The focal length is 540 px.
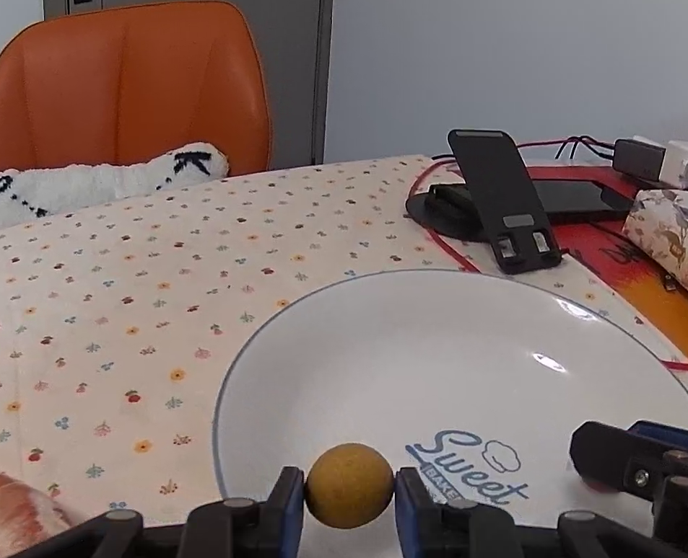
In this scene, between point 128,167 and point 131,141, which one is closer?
point 128,167

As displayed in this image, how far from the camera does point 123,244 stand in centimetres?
36.7

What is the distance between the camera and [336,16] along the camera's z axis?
5.228ft

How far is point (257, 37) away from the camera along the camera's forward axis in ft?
5.135

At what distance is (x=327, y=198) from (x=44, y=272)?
22.9 cm

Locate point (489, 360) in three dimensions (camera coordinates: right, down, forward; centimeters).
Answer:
(7.3, 4.0, 25.9)

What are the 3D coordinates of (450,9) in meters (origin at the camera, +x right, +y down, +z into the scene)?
(0.244, -0.643, 1.139)

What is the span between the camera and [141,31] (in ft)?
2.206

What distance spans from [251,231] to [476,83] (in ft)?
2.993

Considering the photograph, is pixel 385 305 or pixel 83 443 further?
pixel 385 305

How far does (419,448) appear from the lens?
0.718 feet

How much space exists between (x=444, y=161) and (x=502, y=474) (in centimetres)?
40.0

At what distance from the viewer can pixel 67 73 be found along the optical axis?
661 mm

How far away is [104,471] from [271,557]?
0.141 meters

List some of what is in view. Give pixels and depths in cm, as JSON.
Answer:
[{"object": "tablecloth", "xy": [71, 319], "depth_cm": 28.9}, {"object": "brownish-yellow longan", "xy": [350, 486], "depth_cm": 14.1}]

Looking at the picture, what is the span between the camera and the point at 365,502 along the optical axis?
14.1 cm

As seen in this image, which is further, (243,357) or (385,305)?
(385,305)

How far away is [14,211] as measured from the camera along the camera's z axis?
58.7 centimetres
